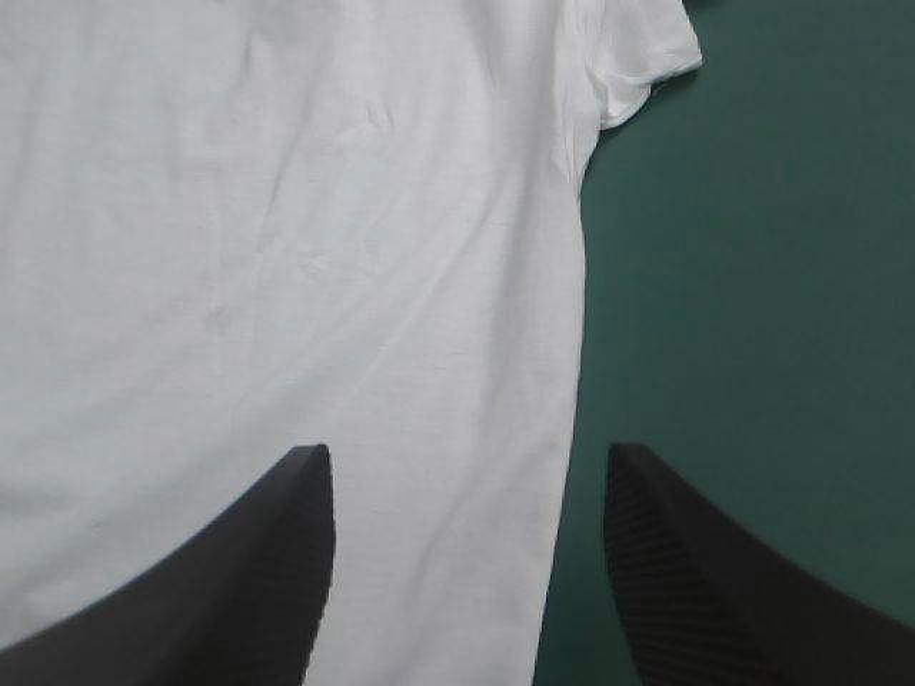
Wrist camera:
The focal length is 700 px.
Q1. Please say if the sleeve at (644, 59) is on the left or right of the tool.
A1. Right

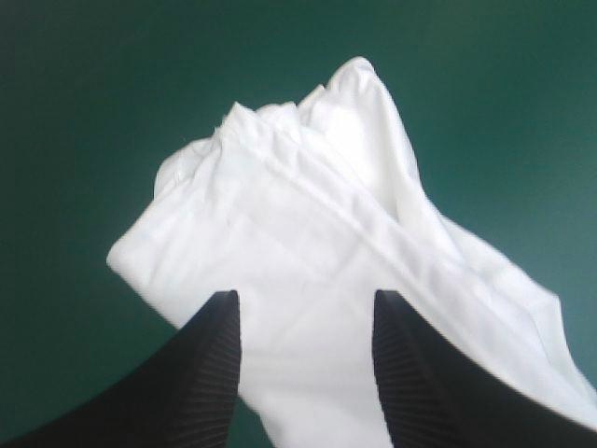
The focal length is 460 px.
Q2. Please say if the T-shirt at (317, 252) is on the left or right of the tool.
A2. Right

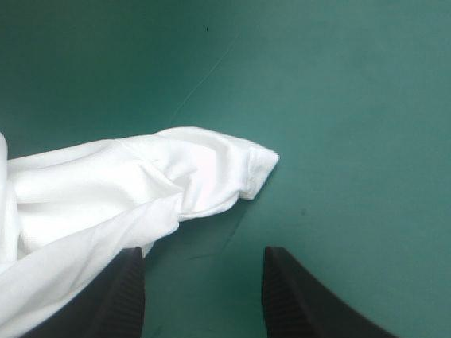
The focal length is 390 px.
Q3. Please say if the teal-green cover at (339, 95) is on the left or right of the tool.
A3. Right

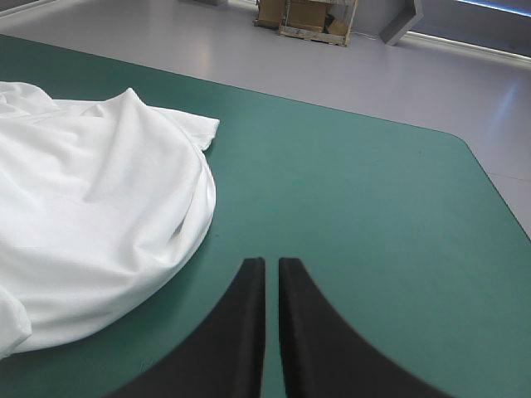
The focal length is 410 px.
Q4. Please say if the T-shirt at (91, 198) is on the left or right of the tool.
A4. Left

